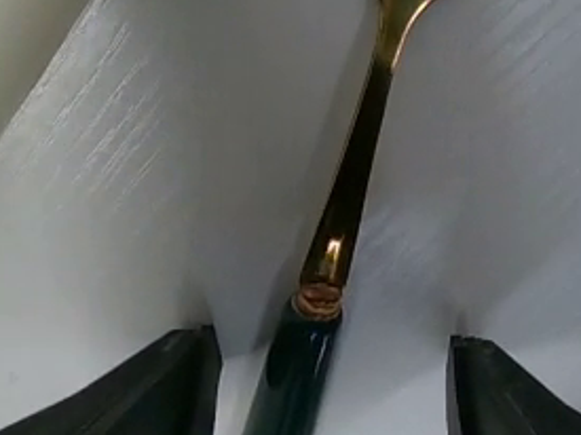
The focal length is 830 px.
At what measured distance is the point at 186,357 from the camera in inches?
5.41

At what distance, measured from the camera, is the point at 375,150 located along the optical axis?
0.124 metres

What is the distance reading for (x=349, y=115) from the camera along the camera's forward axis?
0.123 metres

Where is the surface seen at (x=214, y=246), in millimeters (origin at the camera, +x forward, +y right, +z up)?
(137, -12, -5)

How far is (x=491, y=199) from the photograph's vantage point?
13.1 centimetres

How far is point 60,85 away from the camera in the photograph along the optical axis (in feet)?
0.390

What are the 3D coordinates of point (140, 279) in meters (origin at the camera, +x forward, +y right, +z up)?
(0.141, -0.025, -0.011)

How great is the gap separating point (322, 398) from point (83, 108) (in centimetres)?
7.0

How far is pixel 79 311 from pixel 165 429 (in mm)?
30

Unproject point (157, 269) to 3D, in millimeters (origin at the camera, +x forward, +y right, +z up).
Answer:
(140, -22, -9)

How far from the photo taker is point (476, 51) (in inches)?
4.61

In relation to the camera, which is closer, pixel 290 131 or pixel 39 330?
pixel 290 131

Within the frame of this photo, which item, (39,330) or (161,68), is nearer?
(161,68)

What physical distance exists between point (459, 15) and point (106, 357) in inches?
3.38

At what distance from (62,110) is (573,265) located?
0.086 m

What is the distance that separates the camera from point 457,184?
0.426 ft

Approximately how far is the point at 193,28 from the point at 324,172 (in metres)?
0.029

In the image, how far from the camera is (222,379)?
15.5cm

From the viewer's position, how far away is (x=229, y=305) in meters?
0.144

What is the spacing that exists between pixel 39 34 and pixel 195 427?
0.068 metres

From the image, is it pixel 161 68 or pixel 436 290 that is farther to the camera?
pixel 436 290
